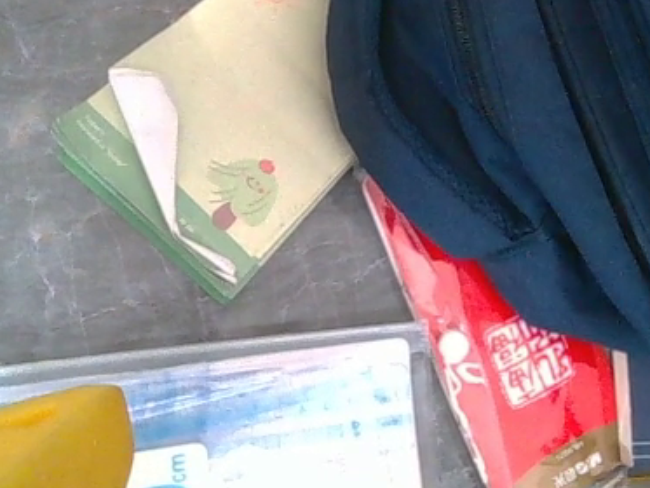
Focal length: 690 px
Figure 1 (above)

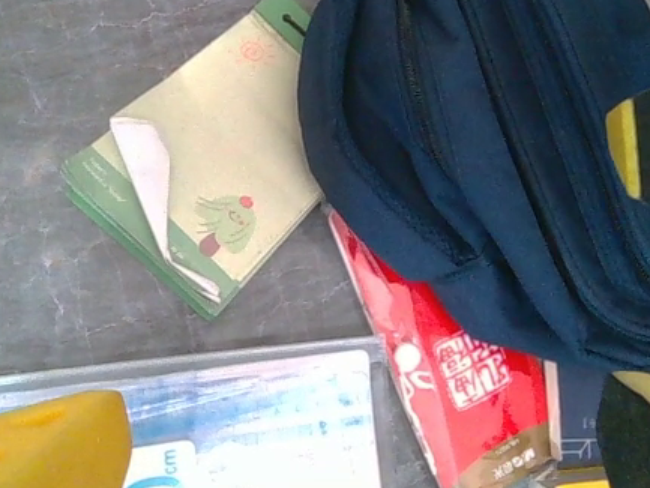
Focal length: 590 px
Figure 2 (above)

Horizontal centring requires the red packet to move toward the left.
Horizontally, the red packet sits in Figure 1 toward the right.
